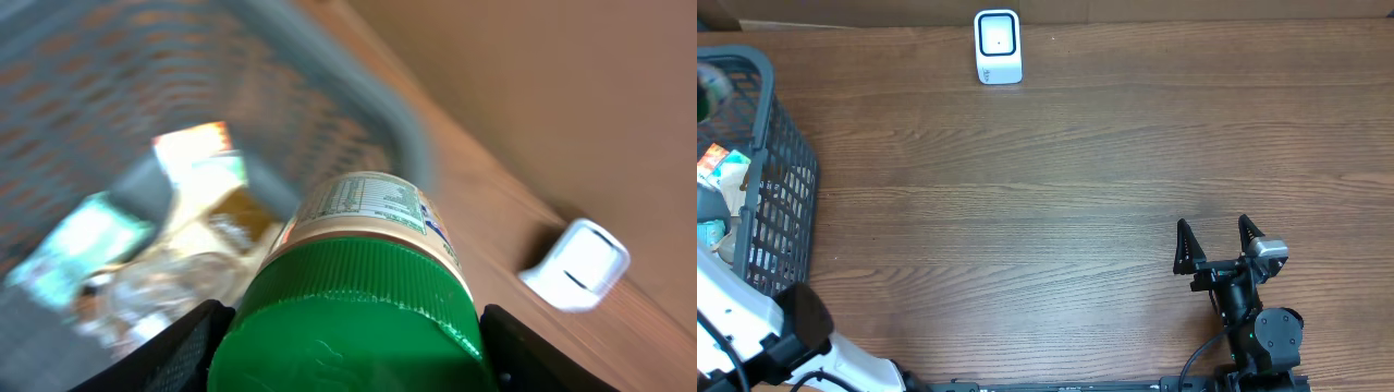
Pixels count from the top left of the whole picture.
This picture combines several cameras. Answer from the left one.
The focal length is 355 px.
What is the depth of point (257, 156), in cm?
48.8
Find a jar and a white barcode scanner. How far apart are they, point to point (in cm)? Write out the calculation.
Jar: pixel (370, 213), depth ≈ 10.1 cm
White barcode scanner: pixel (576, 265), depth ≈ 54.1 cm
Offset in the image plane ≈ 35.6 cm
Depth offset = 54.1 − 10.1 = 44.0 cm
Distance = √(offset in the image plane² + depth offset²) = √(35.6² + 44.0²) = 56.6 cm
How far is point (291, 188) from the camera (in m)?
0.490
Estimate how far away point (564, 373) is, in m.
0.061
